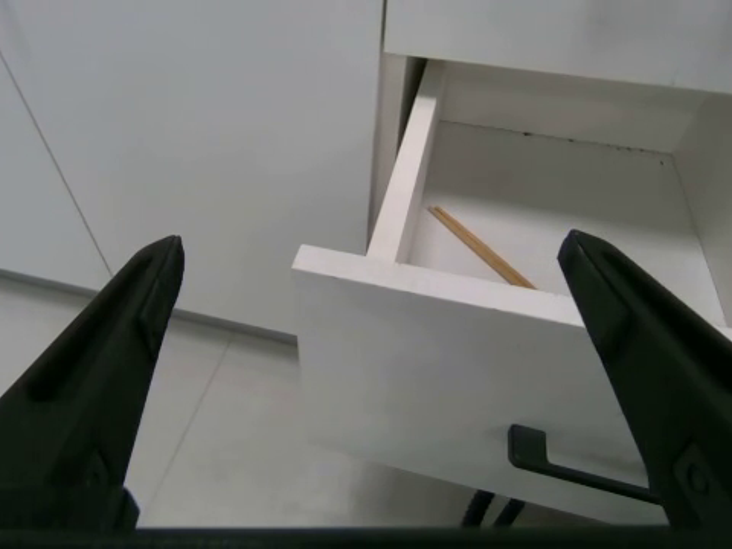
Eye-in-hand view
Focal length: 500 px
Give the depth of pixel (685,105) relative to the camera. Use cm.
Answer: 57.0 cm, roughly.
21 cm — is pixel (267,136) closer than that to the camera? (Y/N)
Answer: N
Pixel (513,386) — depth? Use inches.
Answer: Approximately 11.0 in.
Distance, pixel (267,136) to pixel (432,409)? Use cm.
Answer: It's about 29.9 cm.
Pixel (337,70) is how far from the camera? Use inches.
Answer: I'd say 16.0 in.
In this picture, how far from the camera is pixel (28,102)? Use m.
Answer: 0.517 m from the camera.
